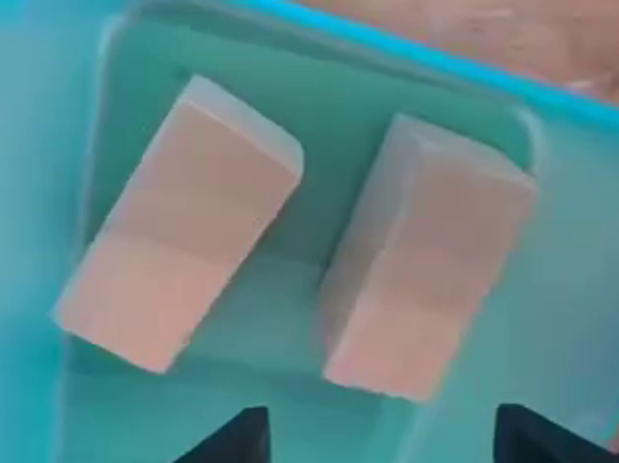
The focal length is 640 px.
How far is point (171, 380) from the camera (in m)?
0.193
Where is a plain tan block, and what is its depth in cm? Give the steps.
Pixel: (212, 183)
Opposite edges: (121, 194), (236, 268)
Apparent span = sqrt((236 - 121)**2 + (268 - 194)**2) = 137 px
Physical span ~ 2.8 cm
Distance from the camera = focal length * physical span / apparent span = 640 * 2.8 / 137 = 13.1 cm
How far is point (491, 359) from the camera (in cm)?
19.8
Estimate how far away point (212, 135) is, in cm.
12.7
